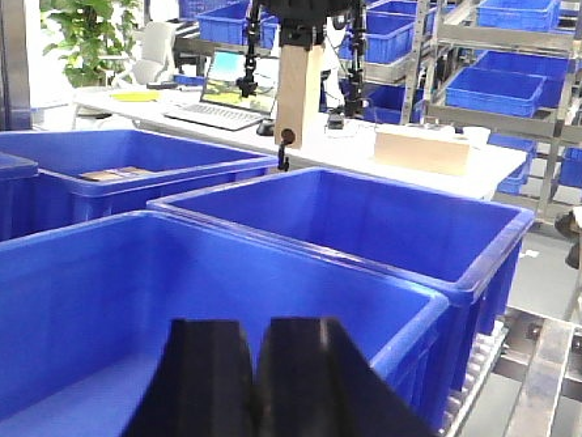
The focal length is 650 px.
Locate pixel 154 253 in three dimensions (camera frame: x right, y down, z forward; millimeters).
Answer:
(-139, 35, 645)

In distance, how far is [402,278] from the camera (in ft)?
1.818

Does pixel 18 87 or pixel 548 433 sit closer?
pixel 548 433

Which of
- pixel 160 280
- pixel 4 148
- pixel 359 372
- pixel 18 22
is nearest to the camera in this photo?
pixel 359 372

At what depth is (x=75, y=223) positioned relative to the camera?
0.733m

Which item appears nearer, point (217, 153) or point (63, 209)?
point (63, 209)

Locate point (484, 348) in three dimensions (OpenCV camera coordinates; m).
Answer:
(0.261, 0.176, 0.903)

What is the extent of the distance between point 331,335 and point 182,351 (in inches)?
1.01

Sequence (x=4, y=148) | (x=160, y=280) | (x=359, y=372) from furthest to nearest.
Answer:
1. (x=4, y=148)
2. (x=160, y=280)
3. (x=359, y=372)

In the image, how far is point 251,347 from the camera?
70.5 cm

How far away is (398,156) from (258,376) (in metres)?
1.644

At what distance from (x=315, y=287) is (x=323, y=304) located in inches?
0.64

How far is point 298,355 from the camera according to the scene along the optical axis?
0.106m

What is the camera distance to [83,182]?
727mm

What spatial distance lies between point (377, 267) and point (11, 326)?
1.009 ft

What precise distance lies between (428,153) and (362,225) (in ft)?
2.439

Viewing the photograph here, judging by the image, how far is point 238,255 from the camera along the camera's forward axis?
0.606 metres

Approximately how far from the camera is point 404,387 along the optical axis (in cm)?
50.9

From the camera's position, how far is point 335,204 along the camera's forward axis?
3.343 ft

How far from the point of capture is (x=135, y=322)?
65.2cm

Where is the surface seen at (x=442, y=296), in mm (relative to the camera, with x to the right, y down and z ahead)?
(123, 63, 535)

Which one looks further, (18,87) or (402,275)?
(18,87)

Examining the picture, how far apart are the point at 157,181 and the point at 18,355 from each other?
36.0cm
